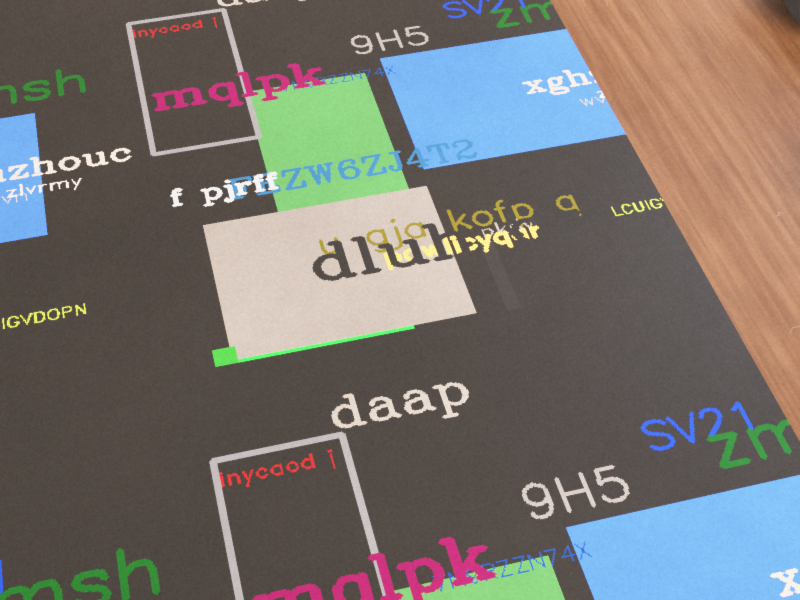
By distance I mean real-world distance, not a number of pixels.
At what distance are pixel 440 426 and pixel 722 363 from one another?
0.193 feet

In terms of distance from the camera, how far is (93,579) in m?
0.23

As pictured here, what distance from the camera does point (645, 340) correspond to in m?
0.26

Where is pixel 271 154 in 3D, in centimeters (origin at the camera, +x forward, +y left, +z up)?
(30.2, 3.0, 3.4)

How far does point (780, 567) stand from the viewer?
0.752 ft

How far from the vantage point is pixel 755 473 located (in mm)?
242

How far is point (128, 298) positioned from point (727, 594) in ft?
0.44

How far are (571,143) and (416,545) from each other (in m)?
0.11

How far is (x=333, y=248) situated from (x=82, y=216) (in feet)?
0.19

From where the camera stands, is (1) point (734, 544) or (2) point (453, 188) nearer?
(1) point (734, 544)

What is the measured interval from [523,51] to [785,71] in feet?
0.31

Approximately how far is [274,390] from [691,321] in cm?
8.6

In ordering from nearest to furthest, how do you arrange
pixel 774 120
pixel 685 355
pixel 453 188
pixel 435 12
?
pixel 685 355, pixel 453 188, pixel 435 12, pixel 774 120

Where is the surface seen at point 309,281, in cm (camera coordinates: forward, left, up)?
(27.5, 1.9, 0.4)

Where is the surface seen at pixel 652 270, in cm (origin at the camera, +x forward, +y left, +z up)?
(27.7, -5.4, 0.6)

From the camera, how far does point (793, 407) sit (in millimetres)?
295

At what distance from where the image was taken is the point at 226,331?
0.872ft

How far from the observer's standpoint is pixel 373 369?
0.850 ft

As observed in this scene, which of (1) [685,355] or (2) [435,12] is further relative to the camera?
(2) [435,12]

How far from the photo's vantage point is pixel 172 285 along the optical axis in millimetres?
274

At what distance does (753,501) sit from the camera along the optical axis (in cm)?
23.8

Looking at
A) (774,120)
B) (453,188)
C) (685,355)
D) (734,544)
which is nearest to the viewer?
(734,544)
